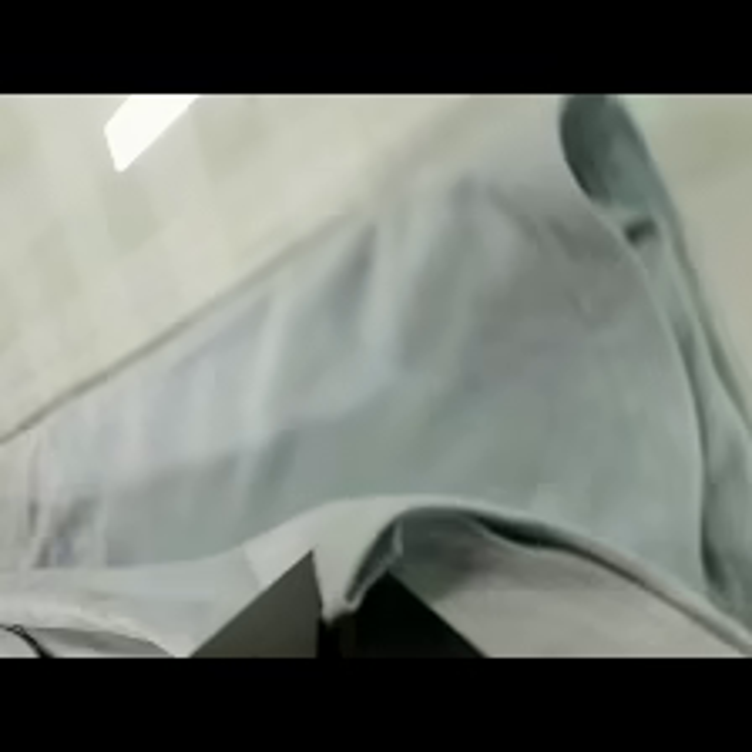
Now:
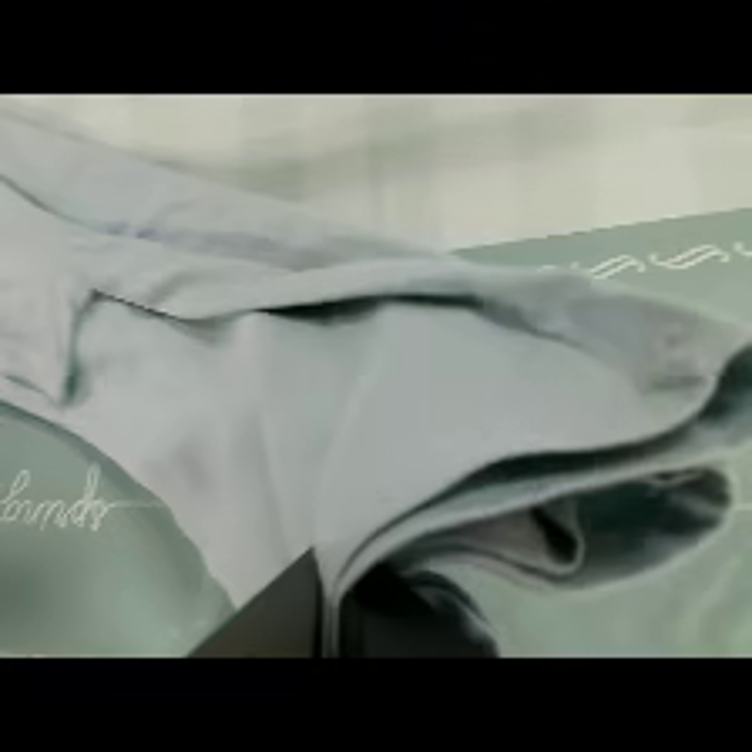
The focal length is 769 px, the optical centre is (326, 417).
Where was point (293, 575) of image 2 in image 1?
on the gripper
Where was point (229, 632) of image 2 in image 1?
on the gripper
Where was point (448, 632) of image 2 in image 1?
on the gripper
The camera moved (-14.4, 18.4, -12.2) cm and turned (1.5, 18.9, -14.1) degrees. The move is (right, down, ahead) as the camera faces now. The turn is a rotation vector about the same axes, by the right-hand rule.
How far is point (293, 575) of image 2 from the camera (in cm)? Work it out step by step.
In image 1: it moves with the camera, so can't triangulate
Depth ~ 17.2 cm
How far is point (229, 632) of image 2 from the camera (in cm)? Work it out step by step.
In image 1: it moves with the camera, so can't triangulate
Depth ~ 14.0 cm
